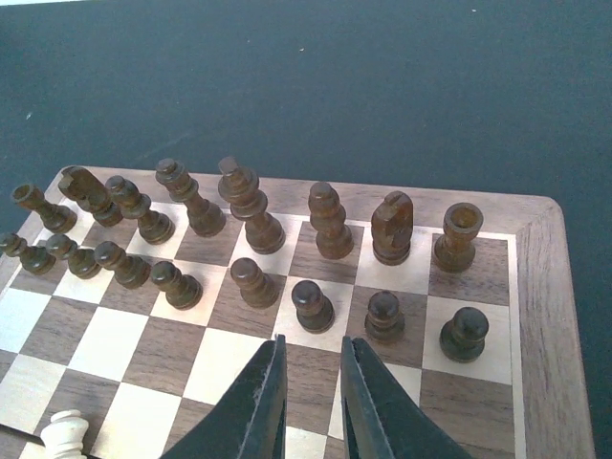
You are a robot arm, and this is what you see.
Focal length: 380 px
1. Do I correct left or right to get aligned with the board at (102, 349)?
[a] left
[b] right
[a] left
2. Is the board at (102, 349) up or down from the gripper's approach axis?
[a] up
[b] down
[b] down
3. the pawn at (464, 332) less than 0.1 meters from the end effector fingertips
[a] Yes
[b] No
[a] Yes
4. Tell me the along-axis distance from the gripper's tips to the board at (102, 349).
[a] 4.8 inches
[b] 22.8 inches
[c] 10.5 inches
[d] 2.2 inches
[d] 2.2 inches
